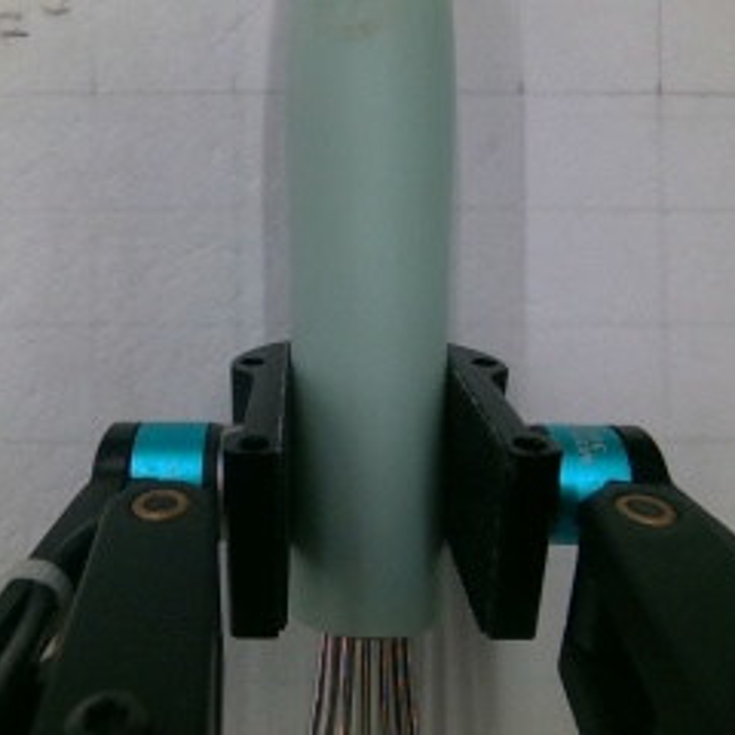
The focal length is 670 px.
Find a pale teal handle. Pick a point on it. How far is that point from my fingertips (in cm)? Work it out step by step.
Where the fingertips would meet: pixel (353, 411), depth: about 11.4 cm
Pale teal handle: pixel (372, 47), depth: about 8.1 cm
Ahead = object depth - fingertip depth = 8.1 - 11.4 = -3.3 cm
Right of the fingertips: about 0.0 cm
Down from the fingertips: about -4.7 cm
Straight-line distance = sqrt(ahead^2 + right^2 + down^2) = sqrt((-3.3)^2 + 0.0^2 + (-4.7)^2) = 5.7 cm
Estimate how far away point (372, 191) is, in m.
0.083
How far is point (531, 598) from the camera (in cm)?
7.4
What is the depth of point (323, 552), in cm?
8.7
